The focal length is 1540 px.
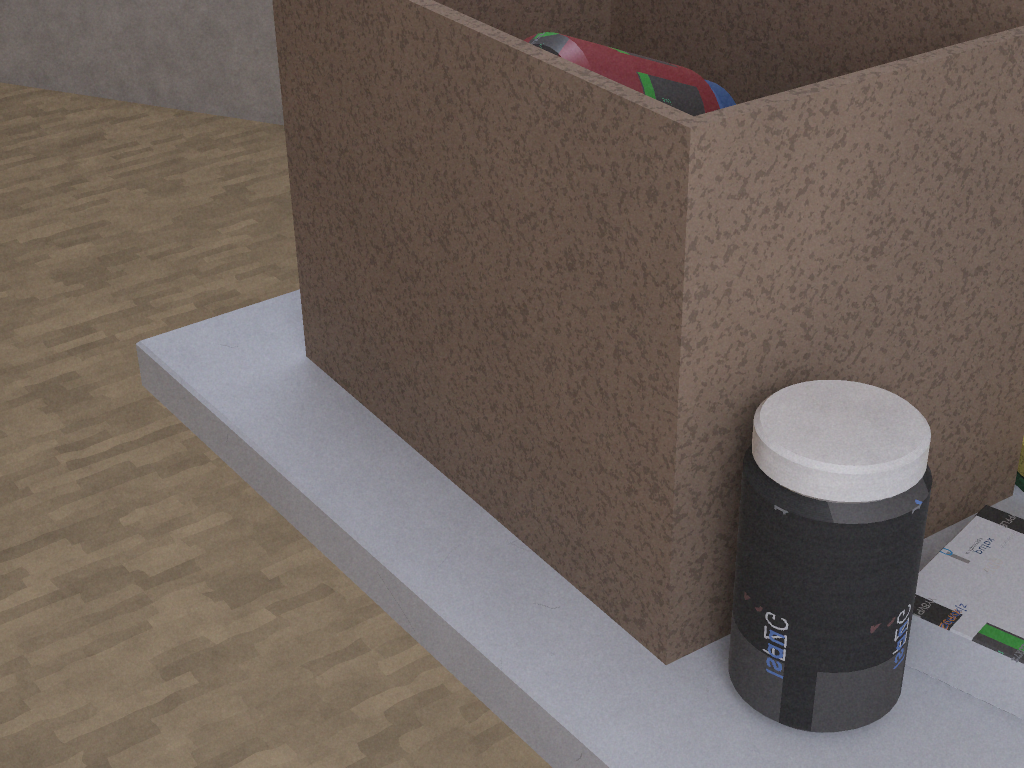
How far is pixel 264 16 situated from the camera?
3534 mm

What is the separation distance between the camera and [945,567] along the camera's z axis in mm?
604

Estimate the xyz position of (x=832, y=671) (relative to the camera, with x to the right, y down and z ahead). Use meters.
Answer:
(0.113, 0.101, 0.540)

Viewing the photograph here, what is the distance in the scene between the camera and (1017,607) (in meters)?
0.582

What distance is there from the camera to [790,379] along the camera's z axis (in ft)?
1.856

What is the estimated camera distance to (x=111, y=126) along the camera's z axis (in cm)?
366.9

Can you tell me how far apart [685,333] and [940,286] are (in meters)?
0.130

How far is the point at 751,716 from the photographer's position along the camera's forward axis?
571 millimetres

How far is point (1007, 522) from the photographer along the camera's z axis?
629 millimetres

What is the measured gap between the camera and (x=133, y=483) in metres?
2.353

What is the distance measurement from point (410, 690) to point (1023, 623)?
4.706 feet

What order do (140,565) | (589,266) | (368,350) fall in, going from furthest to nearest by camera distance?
(140,565) → (368,350) → (589,266)

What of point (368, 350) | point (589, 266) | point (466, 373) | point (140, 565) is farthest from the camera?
point (140, 565)

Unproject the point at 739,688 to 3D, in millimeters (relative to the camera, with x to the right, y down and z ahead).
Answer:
(84, 113, 571)

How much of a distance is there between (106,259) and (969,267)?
263.4cm

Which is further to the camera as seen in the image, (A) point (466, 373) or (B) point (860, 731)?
(A) point (466, 373)

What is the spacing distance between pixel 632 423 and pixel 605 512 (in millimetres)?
51

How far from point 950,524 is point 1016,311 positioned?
101mm

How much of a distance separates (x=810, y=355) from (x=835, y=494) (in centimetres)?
7.7

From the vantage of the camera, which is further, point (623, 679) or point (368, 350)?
point (368, 350)

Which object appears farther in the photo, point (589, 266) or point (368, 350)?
point (368, 350)

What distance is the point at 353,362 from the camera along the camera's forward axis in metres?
0.762

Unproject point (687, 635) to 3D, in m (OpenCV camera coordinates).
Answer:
(0.068, 0.097, 0.596)
